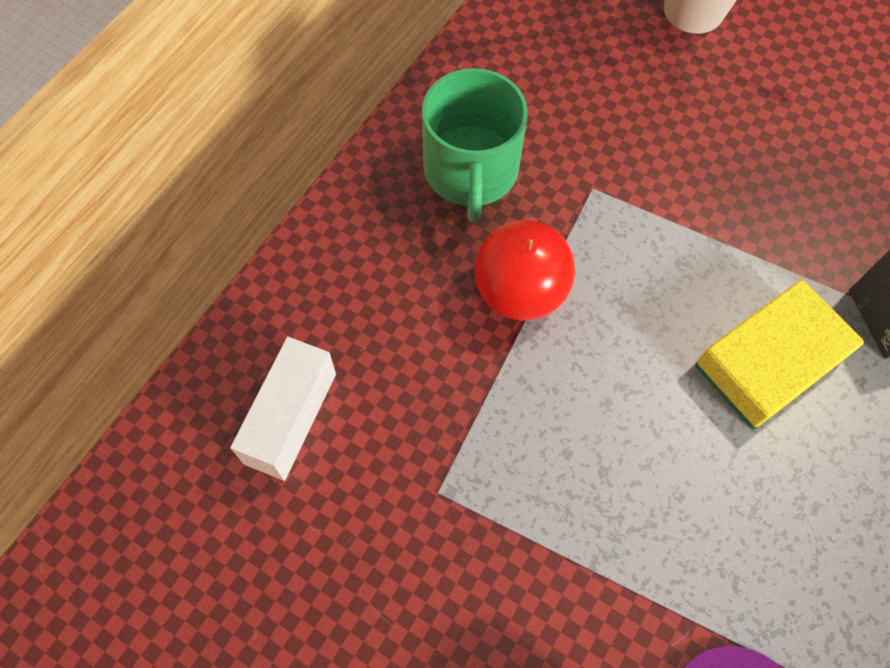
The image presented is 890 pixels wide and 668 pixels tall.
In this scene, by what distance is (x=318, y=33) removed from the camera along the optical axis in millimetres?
900

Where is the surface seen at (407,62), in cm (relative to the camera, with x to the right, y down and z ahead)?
(-5.1, -36.9, 113.9)

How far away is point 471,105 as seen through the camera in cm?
72.4

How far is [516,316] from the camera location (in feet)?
2.108

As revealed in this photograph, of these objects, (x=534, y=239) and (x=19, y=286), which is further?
(x=19, y=286)

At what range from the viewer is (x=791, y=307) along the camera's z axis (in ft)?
2.117

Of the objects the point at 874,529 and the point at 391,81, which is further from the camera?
the point at 391,81

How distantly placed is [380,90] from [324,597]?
72.5 cm

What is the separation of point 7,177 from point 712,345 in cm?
54.2

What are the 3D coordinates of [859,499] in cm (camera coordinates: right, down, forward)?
(30.8, 12.3, 62.2)

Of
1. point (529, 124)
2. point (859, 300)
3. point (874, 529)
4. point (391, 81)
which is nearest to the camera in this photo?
point (874, 529)

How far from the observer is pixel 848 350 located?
632 millimetres

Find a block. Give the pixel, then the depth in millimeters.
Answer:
[285, 409], 599 millimeters

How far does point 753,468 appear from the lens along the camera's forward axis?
2.069 ft

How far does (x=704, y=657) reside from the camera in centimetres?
57.3

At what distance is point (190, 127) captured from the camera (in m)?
0.787

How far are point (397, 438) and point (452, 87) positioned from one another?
29.3cm

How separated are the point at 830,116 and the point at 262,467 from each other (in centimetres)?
58.7

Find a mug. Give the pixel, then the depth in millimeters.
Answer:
(473, 125), 748 millimeters
